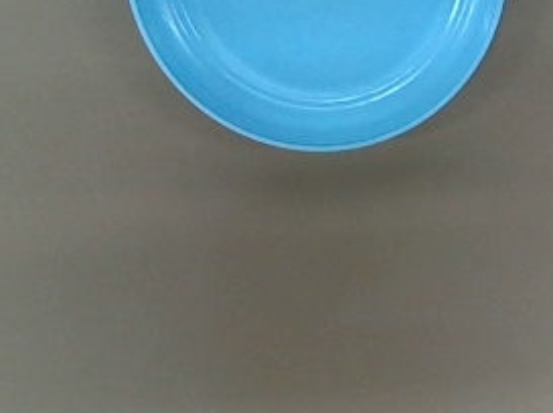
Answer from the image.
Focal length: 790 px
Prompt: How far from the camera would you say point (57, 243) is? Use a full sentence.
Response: Point (57, 243) has a depth from the camera of 51.1 cm.

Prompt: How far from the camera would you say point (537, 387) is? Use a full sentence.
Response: Point (537, 387) has a depth from the camera of 53.1 cm.

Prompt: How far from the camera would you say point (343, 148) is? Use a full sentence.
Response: Point (343, 148) has a depth from the camera of 44.0 cm.

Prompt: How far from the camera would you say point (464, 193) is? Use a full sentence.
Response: Point (464, 193) has a depth from the camera of 47.2 cm.

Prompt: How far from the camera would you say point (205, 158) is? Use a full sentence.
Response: Point (205, 158) has a depth from the camera of 47.7 cm.

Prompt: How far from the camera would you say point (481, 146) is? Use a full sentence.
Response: Point (481, 146) has a depth from the camera of 45.8 cm.

